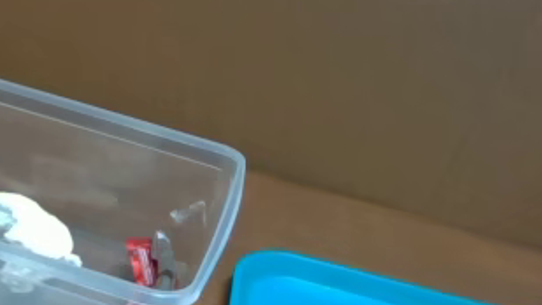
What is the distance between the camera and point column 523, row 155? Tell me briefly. Looks like 609 mm.
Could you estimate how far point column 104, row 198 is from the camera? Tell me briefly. Close to 407 mm.
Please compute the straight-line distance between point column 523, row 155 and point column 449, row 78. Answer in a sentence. They're about 110 mm apart.
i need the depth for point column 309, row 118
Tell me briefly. Maybe 607 mm.
